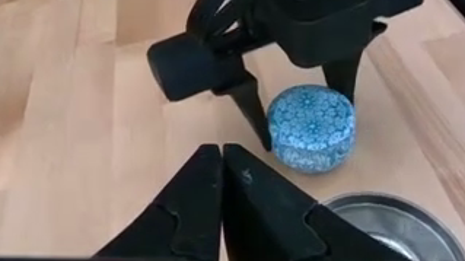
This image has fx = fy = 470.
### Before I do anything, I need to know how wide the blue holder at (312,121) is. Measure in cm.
The blue holder at (312,121): about 5.8 cm.

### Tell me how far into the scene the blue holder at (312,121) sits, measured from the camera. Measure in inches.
Maybe 13.4 in.

